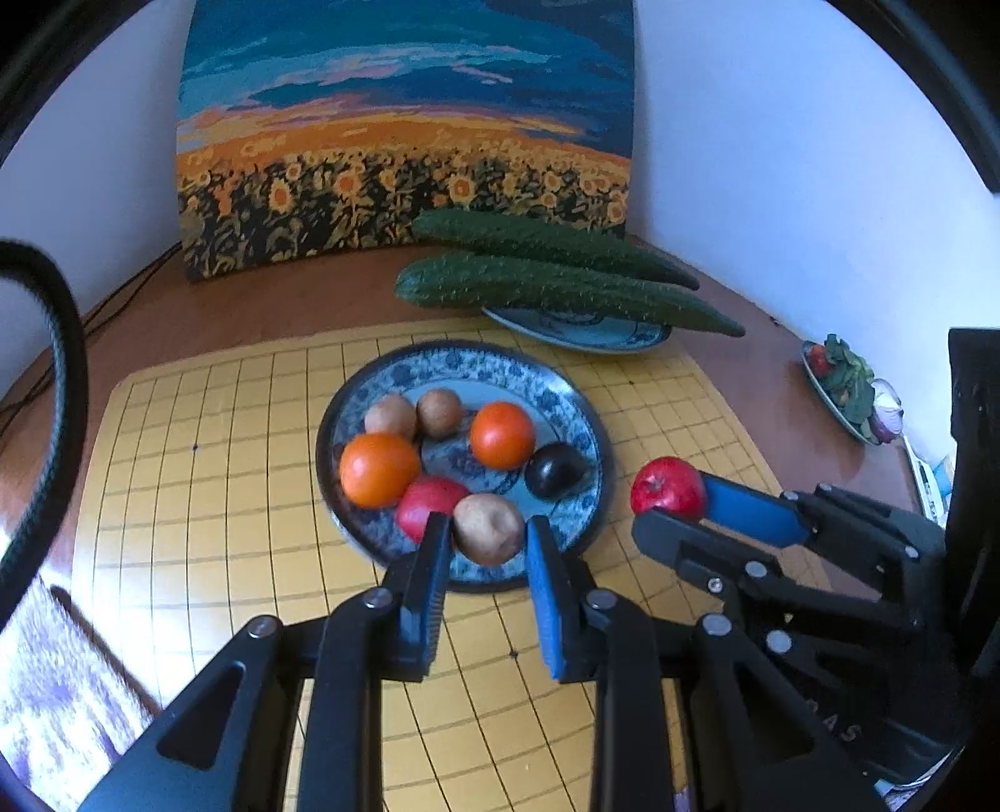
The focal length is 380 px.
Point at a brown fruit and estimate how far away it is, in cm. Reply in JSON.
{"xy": [487, 523], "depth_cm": 11.3}
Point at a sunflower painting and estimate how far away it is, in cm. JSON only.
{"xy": [331, 119], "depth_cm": 24.1}
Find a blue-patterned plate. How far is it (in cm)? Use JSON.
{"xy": [484, 373], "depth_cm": 23.1}
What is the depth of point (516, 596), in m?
0.158
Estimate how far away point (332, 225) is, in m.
0.300
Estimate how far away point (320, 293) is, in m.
0.278
